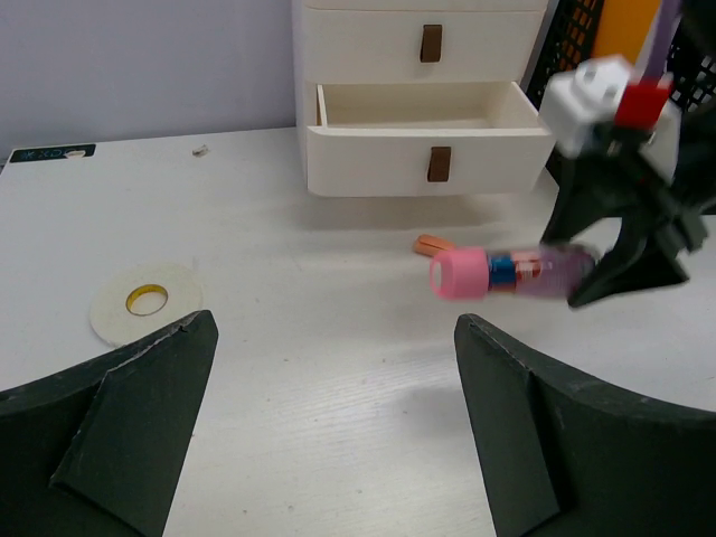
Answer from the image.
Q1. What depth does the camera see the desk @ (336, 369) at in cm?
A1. 41.9 cm

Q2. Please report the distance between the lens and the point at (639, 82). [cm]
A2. 21.9 cm

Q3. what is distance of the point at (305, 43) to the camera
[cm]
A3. 46.8 cm

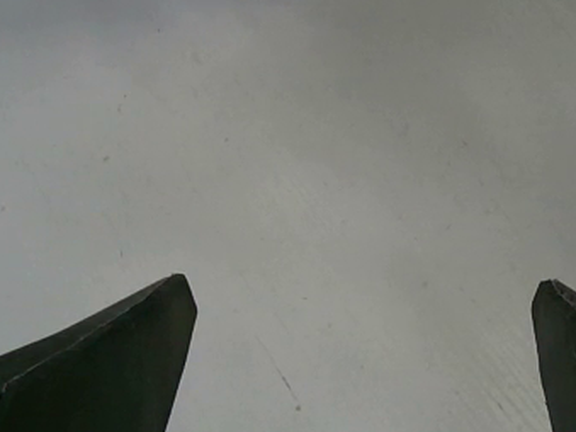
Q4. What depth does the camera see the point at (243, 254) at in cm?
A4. 34.9 cm

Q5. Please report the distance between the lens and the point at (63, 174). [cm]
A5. 40.2 cm

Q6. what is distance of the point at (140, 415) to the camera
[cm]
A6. 12.4 cm

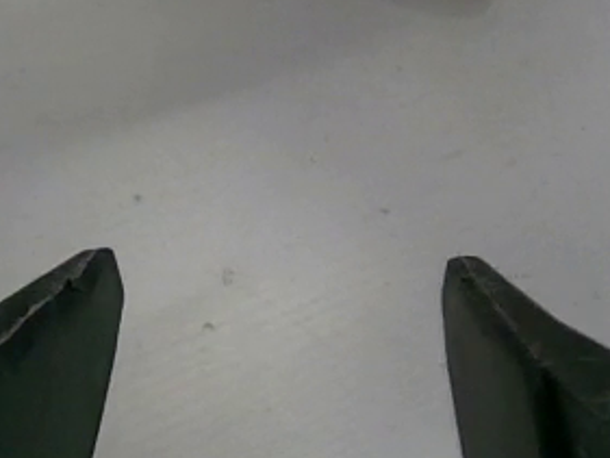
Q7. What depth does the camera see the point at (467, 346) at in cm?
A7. 13.2 cm

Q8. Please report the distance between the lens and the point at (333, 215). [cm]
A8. 33.1 cm

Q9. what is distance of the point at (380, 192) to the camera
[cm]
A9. 33.6 cm

